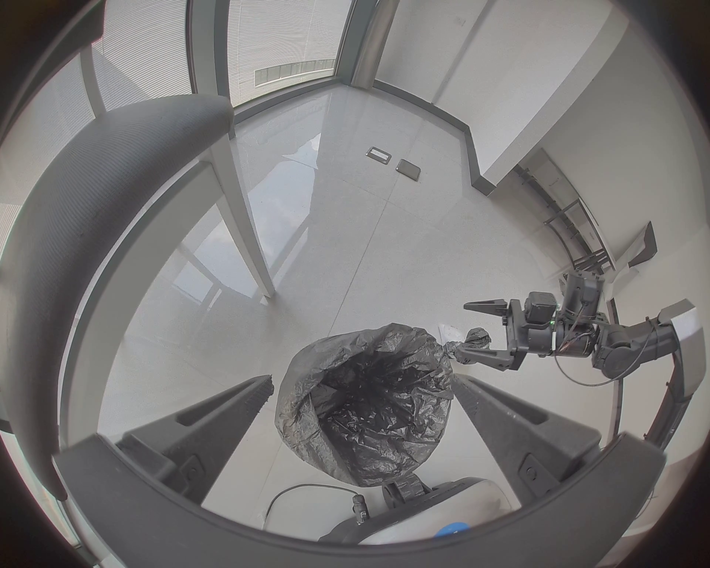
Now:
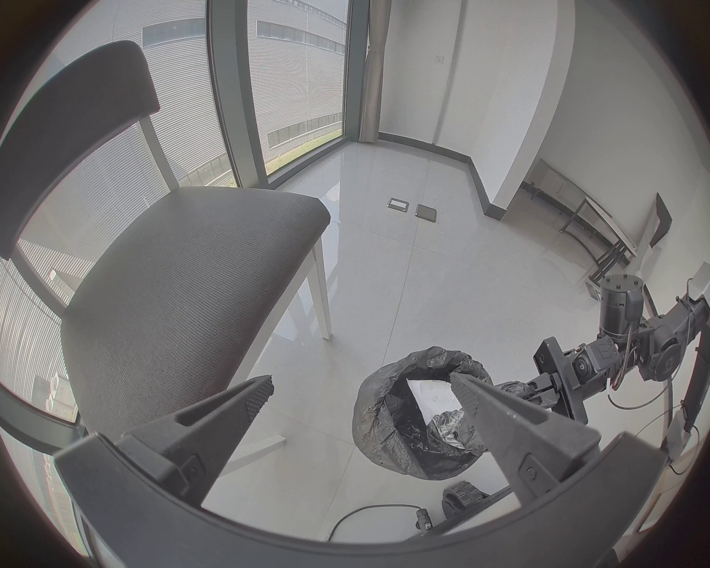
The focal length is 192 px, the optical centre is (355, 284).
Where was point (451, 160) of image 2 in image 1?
[448, 124]
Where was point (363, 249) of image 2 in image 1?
[328, 198]
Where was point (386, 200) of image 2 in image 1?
[367, 149]
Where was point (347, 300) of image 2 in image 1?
[300, 254]
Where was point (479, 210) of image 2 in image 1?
[466, 180]
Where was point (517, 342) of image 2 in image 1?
[480, 326]
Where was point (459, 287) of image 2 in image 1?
[429, 257]
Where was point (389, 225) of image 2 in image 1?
[364, 176]
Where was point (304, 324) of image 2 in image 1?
[247, 277]
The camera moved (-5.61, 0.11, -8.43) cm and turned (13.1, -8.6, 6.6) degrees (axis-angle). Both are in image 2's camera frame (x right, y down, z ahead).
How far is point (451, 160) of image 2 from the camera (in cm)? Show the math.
In image 1: (448, 124)
Lens distortion: too large to triangulate
Depth by eye ≈ 178.4 cm
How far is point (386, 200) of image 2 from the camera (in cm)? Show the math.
In image 1: (367, 149)
Lens distortion: too large to triangulate
Depth by eye ≈ 108.9 cm
